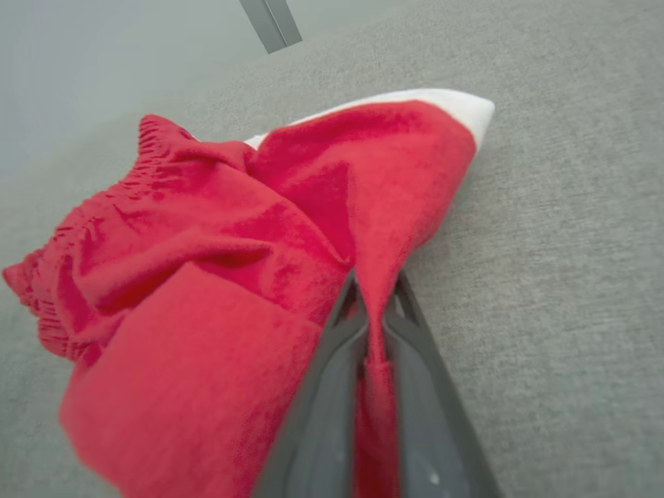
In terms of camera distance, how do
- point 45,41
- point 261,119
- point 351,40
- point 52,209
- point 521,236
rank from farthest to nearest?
point 45,41
point 52,209
point 351,40
point 261,119
point 521,236

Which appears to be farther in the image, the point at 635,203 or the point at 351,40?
the point at 351,40

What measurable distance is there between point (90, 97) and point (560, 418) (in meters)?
0.937

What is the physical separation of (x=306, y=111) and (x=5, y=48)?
807mm

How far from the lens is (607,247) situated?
104 millimetres

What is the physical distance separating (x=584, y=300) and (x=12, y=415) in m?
0.262

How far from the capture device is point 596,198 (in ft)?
0.372

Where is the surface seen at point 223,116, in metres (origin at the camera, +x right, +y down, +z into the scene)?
(-0.082, -0.101, 0.266)

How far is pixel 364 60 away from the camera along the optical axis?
0.233m

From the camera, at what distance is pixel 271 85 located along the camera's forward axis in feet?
0.880

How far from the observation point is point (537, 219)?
0.387 feet

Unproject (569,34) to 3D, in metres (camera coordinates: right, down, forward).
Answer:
(0.127, -0.115, 0.167)

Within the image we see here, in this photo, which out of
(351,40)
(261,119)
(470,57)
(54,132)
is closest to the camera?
(470,57)

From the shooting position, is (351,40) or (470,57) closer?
(470,57)

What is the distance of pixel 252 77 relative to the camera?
301 mm

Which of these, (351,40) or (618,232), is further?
(351,40)

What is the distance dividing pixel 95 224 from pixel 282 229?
7.1cm

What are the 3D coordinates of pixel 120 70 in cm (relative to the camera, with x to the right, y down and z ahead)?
(-41.2, -34.8, 68.7)

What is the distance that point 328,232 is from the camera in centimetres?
12.5

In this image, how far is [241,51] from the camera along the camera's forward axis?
63.8cm

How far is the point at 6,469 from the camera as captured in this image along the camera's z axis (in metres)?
0.164

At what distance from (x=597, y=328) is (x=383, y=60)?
202 millimetres

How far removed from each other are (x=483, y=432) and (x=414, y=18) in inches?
10.95
